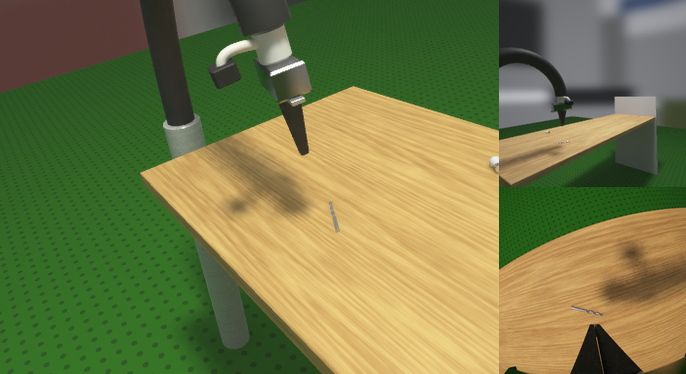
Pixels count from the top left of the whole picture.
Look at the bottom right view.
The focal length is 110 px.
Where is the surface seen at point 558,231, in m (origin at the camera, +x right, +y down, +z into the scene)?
(-0.309, -0.441, 0.930)

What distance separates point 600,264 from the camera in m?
0.241

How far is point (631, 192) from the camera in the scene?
0.828m

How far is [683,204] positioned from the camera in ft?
2.648

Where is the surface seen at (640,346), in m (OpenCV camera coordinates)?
(0.149, 0.200, 0.285)

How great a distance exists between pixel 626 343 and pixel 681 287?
221mm

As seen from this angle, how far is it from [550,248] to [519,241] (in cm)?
102.2

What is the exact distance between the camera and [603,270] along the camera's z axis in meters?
0.243

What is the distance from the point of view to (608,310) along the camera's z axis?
10.29 inches

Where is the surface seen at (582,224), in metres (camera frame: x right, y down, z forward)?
(-0.080, -0.496, 0.913)

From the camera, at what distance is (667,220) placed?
8.39 inches

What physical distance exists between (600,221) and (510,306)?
36.48 inches

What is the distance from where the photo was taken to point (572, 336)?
0.280 metres

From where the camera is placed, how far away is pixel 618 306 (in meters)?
0.259

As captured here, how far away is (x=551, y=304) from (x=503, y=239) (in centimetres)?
123.8

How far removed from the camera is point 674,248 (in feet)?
0.742

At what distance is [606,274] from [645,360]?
1.120ft

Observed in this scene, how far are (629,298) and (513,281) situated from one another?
0.991ft
